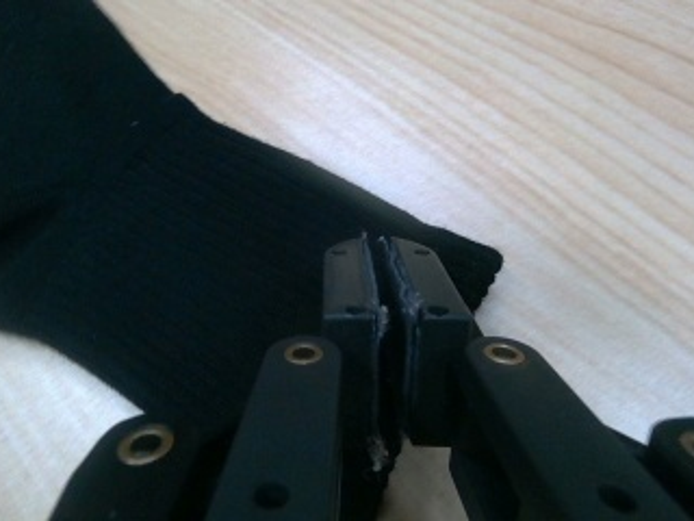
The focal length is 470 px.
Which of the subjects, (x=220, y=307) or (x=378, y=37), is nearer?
(x=220, y=307)

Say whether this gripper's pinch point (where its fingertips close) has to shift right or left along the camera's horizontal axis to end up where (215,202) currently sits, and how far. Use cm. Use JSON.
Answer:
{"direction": "left", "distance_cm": 3.7}

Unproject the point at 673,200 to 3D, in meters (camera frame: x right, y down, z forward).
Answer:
(0.086, -0.016, 0.127)

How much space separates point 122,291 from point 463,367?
0.07m

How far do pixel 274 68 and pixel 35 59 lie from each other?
0.272ft

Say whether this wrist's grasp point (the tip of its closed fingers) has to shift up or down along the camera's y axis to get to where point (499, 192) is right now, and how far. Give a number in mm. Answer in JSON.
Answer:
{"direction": "up", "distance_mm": 25}

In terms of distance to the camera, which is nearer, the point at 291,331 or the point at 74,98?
the point at 291,331

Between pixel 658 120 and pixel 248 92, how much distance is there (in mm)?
123

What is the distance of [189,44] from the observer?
0.16 m

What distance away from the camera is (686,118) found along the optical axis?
0.454ft

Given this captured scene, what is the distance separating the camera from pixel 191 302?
0.323 feet

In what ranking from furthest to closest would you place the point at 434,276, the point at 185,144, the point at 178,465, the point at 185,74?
the point at 185,74 > the point at 185,144 > the point at 434,276 > the point at 178,465

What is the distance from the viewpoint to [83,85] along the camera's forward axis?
0.15 metres

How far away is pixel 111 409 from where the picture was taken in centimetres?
10.3

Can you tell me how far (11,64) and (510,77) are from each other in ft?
0.55

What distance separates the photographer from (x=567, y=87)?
14.5cm

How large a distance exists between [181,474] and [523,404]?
0.138 ft

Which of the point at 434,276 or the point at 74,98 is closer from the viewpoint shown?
the point at 434,276

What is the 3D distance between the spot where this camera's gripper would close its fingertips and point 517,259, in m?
0.04

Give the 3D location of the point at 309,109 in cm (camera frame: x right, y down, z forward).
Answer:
(-1.2, -4.7, 14.6)

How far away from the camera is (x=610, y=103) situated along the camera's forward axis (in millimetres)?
142

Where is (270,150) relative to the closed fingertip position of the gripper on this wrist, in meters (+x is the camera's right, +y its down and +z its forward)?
(-0.027, -0.038, 0.022)

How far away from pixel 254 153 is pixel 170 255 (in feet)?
0.12

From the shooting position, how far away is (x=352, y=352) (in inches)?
2.97

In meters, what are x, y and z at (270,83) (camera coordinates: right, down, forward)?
(-0.025, -0.057, 0.151)

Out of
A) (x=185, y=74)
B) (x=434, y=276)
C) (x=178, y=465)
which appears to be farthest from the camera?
(x=185, y=74)

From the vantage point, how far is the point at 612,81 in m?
0.14
